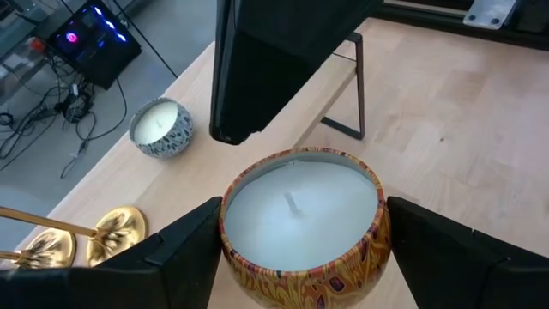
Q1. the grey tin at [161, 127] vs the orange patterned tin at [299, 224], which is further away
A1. the grey tin

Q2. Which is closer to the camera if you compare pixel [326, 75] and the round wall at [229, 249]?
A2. the round wall at [229, 249]

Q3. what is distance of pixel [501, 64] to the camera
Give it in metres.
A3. 0.399 meters

